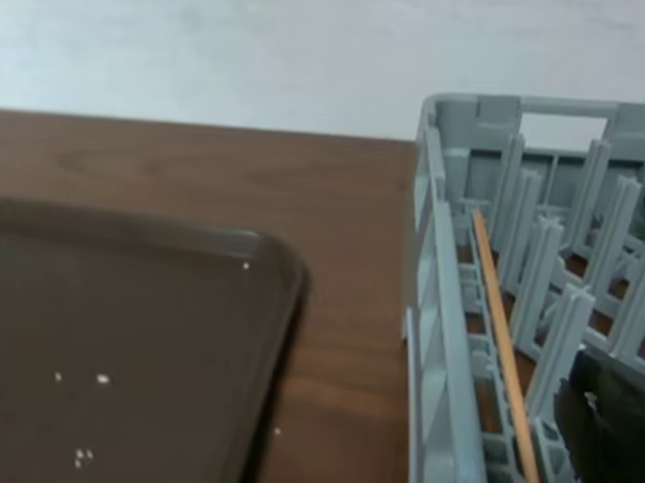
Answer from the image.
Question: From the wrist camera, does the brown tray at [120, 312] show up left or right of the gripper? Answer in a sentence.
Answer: In this image, the brown tray at [120, 312] sits on the gripper's left.

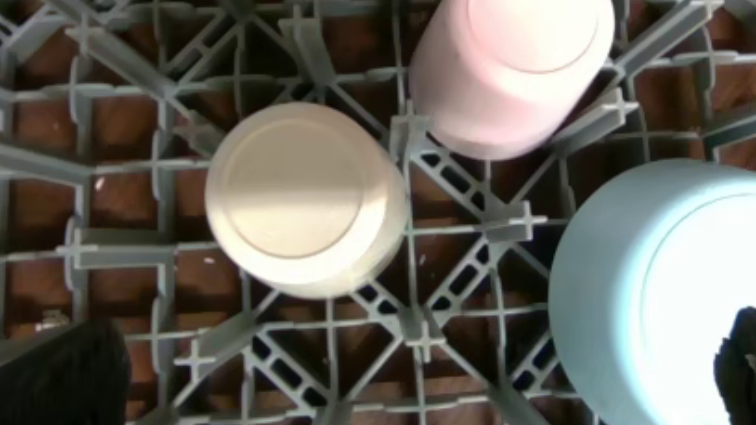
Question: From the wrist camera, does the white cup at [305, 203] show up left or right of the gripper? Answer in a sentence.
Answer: In this image, the white cup at [305, 203] sits on the gripper's left.

